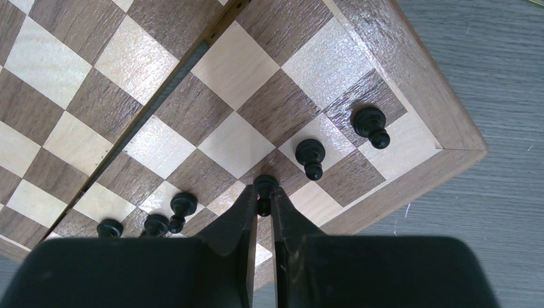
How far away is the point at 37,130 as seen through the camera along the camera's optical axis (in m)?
0.145

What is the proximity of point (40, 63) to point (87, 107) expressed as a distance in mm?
26

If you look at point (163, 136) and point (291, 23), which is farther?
point (163, 136)

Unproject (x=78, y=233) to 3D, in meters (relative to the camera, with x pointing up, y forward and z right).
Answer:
(-0.051, 0.186, -0.129)

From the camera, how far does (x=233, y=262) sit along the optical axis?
4.6 cm

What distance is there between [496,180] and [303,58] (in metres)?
0.167

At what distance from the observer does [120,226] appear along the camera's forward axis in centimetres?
18.0

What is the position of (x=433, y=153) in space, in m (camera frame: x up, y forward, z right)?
(0.002, 0.150, 0.090)

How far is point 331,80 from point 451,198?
13.9 cm

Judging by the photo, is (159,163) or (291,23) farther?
(159,163)

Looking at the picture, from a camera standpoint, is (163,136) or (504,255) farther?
(504,255)

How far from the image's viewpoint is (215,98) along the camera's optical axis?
0.440ft

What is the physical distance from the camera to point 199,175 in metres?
0.159

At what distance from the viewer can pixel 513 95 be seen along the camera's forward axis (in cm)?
15.8

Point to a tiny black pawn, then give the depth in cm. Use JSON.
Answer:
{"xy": [265, 186], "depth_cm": 15.4}

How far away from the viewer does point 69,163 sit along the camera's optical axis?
0.511 feet

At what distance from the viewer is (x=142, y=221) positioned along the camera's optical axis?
17.9cm

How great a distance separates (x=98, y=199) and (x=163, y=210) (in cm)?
3.9
